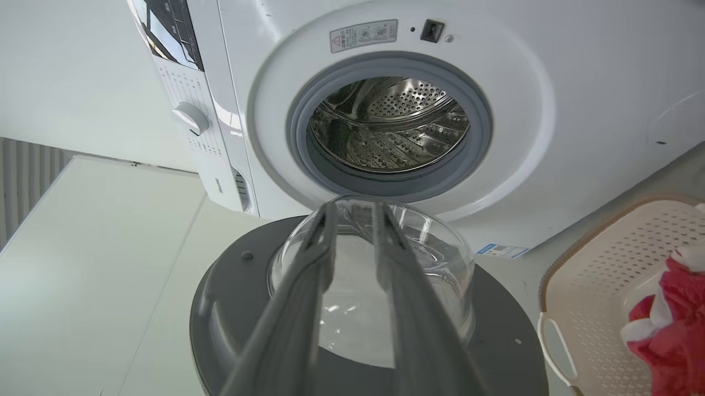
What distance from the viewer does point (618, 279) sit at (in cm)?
46.5

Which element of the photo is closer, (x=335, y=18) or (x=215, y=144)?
(x=335, y=18)

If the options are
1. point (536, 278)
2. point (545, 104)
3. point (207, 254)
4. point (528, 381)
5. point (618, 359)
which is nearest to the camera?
point (528, 381)

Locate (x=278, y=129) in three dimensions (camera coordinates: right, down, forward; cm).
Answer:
(-11.9, -11.3, 45.9)

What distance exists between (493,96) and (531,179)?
0.195 metres

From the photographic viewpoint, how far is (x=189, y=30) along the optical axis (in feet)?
1.073

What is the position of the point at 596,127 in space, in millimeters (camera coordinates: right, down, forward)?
(351, -99, 375)

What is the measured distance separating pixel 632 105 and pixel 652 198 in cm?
12.6

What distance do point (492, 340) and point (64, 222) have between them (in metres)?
1.628

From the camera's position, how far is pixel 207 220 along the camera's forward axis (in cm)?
124.7

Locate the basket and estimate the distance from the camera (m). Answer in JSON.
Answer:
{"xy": [622, 247], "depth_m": 0.423}

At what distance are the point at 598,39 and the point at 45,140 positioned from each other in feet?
6.323

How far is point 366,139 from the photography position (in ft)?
2.724

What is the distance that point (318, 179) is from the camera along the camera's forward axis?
0.565 meters

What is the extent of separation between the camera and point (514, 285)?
30.65 inches

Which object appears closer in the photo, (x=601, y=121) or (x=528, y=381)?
(x=528, y=381)

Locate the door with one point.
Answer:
[294, 337]

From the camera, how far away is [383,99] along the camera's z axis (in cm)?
81.2

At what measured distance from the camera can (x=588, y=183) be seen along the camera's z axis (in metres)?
0.474
